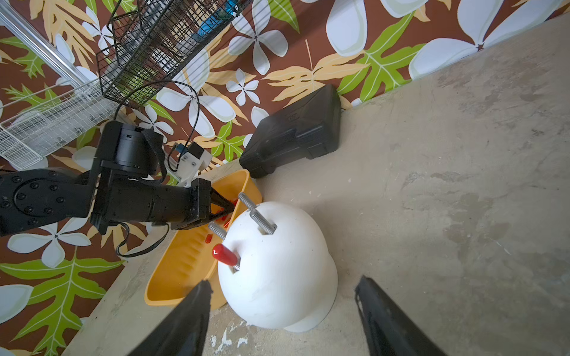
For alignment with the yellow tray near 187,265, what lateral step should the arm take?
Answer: 190 millimetres left.
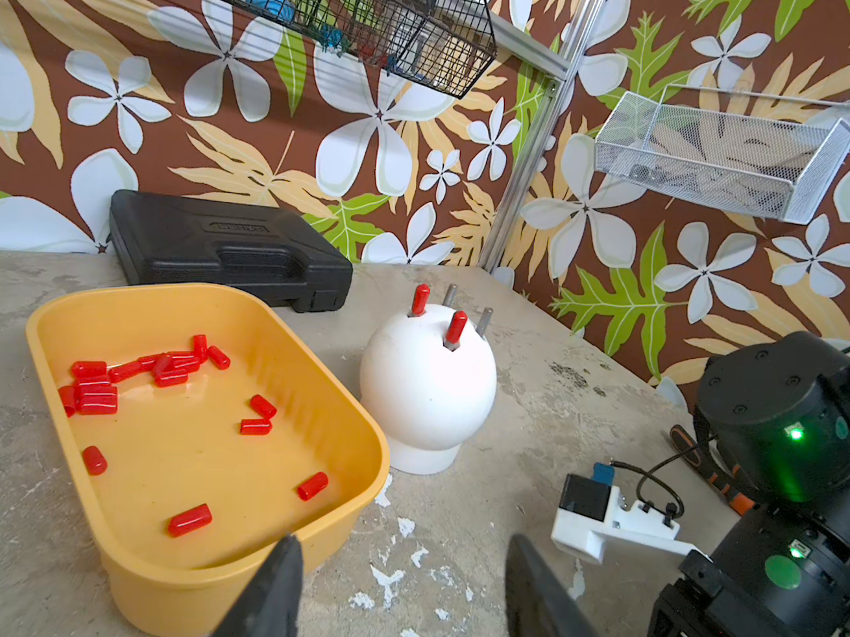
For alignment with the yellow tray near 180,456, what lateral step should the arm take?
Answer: 158 millimetres left.
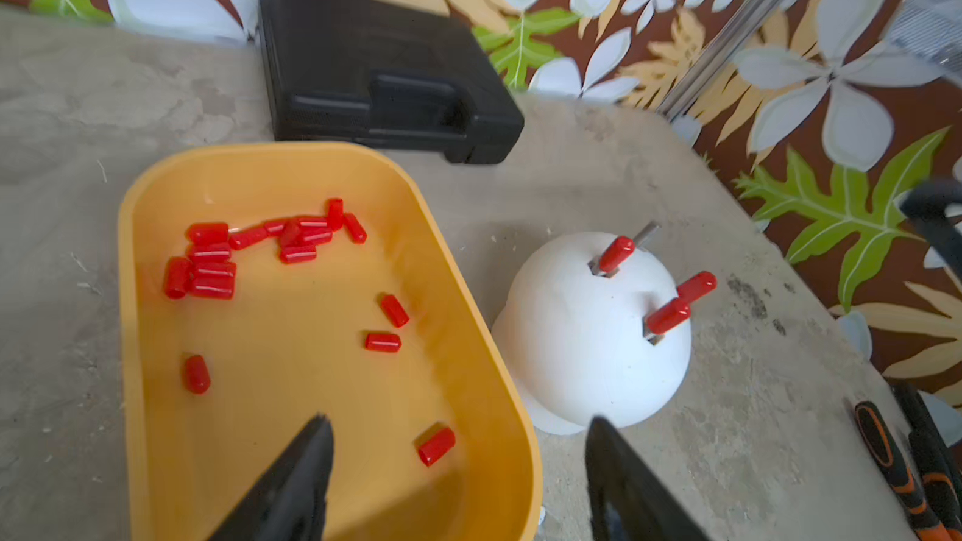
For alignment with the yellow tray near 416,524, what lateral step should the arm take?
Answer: 25 millimetres left.
